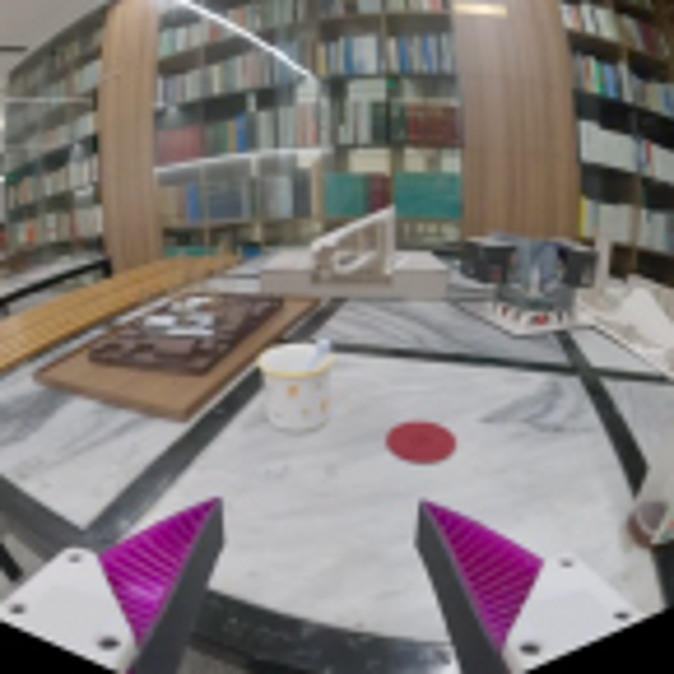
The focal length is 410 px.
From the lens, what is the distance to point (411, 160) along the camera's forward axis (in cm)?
233.9

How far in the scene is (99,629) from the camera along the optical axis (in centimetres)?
5.9

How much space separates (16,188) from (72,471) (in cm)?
495.5

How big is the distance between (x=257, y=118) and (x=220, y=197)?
0.641m

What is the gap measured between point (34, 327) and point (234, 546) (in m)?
1.252

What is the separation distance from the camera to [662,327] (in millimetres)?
779

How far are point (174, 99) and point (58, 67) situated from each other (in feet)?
6.649

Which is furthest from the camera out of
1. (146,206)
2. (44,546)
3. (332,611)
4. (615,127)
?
(146,206)

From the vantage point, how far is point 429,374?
0.682m

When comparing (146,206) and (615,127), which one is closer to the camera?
(615,127)

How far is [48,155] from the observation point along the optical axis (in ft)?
10.167

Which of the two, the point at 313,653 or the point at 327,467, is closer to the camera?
the point at 313,653

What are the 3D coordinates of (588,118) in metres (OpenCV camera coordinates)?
(1.722, -1.502, 2.051)

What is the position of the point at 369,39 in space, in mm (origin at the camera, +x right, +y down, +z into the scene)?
(230, -1930, 2096)

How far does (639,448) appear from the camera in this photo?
43.7 centimetres

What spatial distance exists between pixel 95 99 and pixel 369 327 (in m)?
3.649

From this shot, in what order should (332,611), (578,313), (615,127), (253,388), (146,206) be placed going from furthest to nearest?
(146,206), (615,127), (578,313), (253,388), (332,611)

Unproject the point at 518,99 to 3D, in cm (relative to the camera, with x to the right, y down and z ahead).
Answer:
(111.8, -145.6, 198.4)

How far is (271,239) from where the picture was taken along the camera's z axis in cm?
277.8

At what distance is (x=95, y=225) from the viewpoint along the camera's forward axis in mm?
3162

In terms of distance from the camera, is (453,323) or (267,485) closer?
(267,485)

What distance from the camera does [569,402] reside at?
574mm

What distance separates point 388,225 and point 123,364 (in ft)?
2.624
